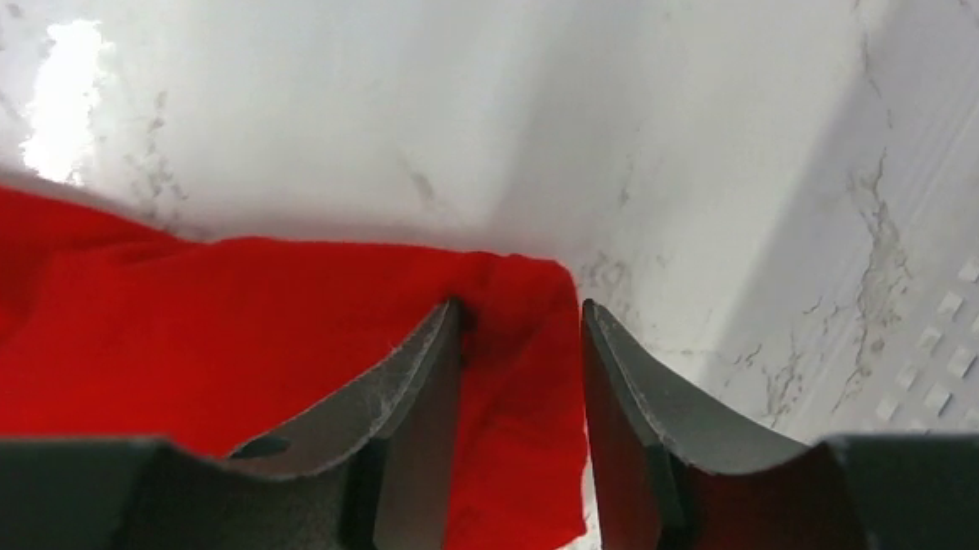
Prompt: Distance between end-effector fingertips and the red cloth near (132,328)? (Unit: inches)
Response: 3.3 inches

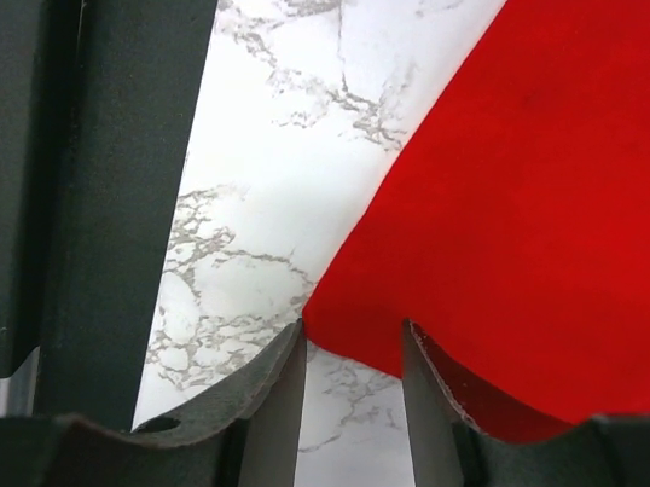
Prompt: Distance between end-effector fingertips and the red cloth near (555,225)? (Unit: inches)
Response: 2.9 inches

